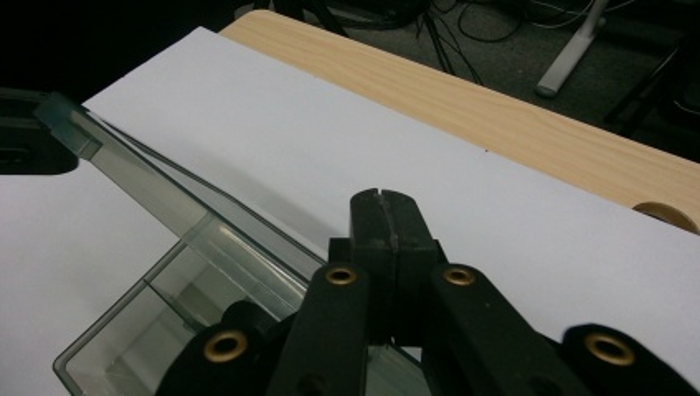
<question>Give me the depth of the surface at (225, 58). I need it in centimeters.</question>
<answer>About 42.6 cm.</answer>
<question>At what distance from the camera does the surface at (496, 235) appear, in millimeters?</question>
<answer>About 272 mm.</answer>
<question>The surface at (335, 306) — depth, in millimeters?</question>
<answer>About 64 mm.</answer>
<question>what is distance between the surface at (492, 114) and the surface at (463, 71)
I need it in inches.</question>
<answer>About 42.5 in.</answer>
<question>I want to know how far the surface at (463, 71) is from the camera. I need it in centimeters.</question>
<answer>About 133.7 cm.</answer>
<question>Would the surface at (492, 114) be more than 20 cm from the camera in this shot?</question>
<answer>Yes.</answer>
